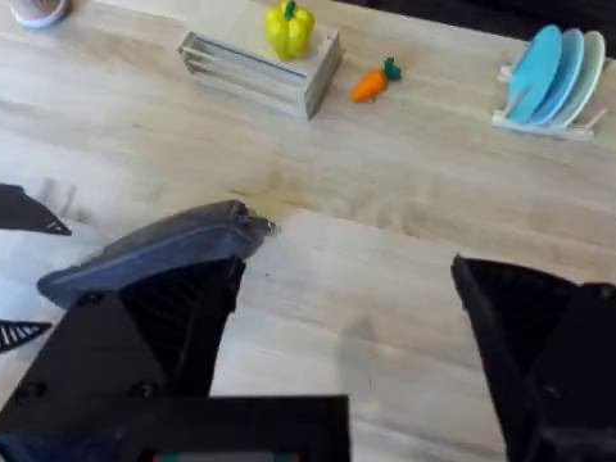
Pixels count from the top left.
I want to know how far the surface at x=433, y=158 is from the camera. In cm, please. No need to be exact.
Around 61 centimetres
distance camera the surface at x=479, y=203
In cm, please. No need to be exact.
Around 59 centimetres
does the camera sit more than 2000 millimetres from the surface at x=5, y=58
No
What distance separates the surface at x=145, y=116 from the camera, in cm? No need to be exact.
Around 66 centimetres
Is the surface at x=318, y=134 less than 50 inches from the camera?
Yes
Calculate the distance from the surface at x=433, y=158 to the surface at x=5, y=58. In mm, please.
Around 626 millimetres
